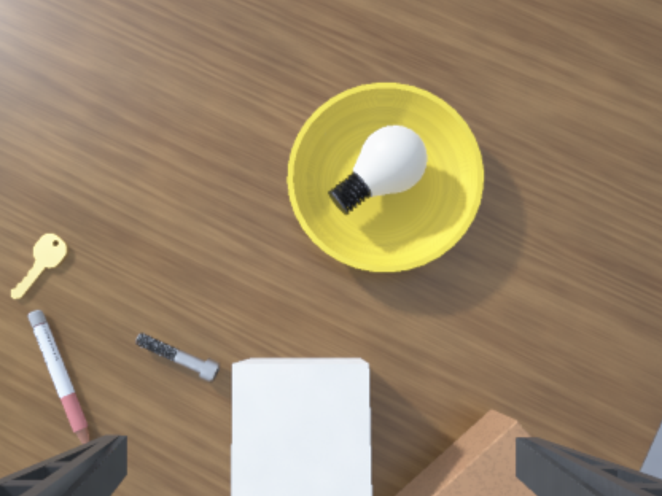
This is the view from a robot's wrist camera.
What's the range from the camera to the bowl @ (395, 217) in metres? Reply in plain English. Approximately 0.314 meters.
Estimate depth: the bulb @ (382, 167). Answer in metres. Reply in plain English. 0.285 meters, roughly.
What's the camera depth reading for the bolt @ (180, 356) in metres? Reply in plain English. It's about 0.294 meters away.
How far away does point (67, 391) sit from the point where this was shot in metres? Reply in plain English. It's about 0.292 meters away.
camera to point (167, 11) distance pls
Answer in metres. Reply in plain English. 0.336 meters.
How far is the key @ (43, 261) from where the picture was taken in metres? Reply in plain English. That's 0.308 meters.
